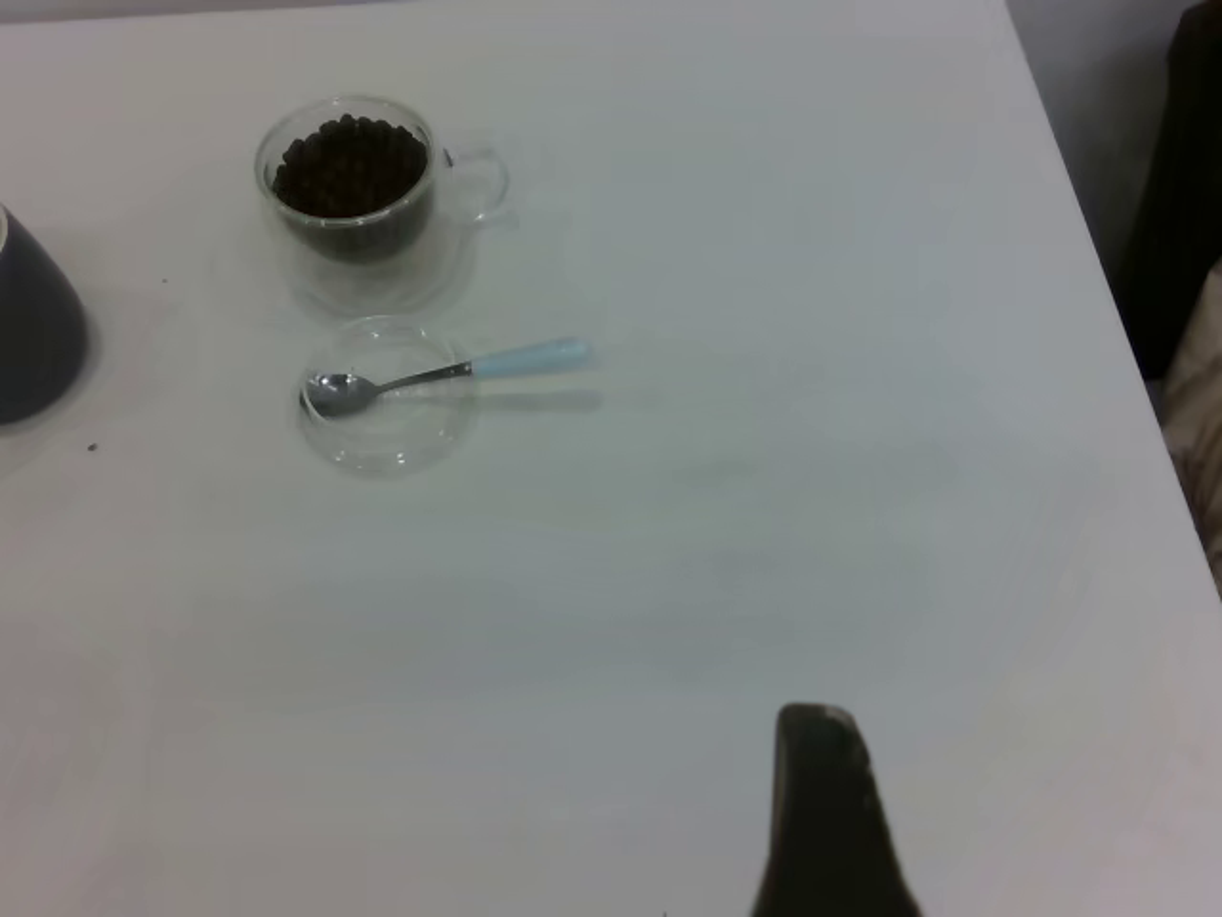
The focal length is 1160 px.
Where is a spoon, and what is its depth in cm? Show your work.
Pixel: (337, 392)
Edge pixels: (304, 399), (589, 356)
Apparent size = √((589 − 304)² + (399 − 356)²) = 288 px
Real size ≈ 14.1 cm
Depth = focal length × real size ÷ apparent size = 1160 × 14.1 ÷ 288 = 56.8 cm
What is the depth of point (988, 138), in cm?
65.6
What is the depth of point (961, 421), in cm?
55.5
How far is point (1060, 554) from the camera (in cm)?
51.7
